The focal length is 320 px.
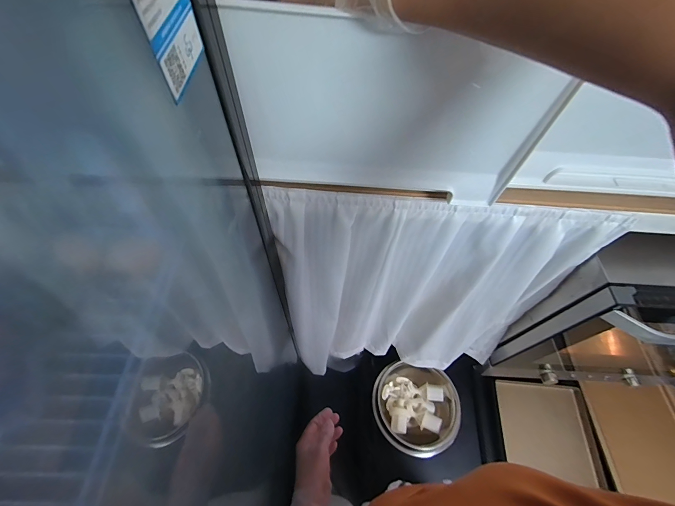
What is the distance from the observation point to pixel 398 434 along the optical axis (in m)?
0.92

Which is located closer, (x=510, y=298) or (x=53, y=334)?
(x=53, y=334)

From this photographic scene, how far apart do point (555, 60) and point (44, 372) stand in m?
0.47

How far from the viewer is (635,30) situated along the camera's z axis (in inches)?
5.64

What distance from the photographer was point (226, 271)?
58.4 cm

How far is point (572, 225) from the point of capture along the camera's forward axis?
0.49m

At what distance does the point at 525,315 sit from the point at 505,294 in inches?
6.68

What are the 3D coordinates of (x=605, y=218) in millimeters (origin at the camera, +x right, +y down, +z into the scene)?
(409, -52, 481)

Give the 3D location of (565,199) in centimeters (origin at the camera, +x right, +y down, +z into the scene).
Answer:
(34.3, -8.1, 47.3)

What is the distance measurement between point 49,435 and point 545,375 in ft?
3.56

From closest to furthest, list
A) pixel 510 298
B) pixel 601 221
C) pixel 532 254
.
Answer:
1. pixel 601 221
2. pixel 532 254
3. pixel 510 298

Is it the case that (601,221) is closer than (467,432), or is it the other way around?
(601,221)

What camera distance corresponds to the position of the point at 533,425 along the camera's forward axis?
98.5 centimetres

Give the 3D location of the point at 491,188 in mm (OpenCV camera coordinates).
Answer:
(198, -83, 406)

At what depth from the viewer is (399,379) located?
3.311 ft

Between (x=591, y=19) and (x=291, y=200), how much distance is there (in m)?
0.36

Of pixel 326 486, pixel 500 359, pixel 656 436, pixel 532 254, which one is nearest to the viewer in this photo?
pixel 326 486

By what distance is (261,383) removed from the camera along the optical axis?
976 millimetres

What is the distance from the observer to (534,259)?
0.55 m

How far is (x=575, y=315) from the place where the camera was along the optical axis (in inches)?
23.33

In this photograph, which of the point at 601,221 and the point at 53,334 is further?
the point at 601,221

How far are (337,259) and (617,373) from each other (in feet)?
3.29

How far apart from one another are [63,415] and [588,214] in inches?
27.20
